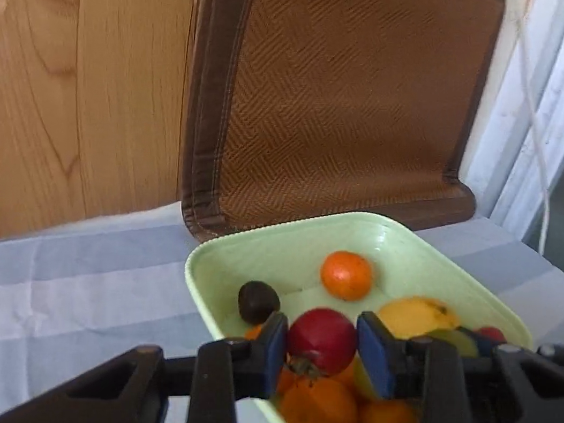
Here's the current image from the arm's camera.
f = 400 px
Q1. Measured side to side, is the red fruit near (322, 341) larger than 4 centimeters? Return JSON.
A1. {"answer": false}

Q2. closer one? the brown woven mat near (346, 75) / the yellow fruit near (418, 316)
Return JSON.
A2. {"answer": "yellow fruit"}

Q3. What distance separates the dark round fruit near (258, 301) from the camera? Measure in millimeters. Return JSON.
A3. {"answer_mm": 247}

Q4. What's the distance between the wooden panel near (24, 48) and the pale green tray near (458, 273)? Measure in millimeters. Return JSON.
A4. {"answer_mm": 359}

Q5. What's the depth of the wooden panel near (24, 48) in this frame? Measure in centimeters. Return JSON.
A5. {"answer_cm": 20.5}

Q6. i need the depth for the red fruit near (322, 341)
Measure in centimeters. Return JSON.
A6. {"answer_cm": 13.8}

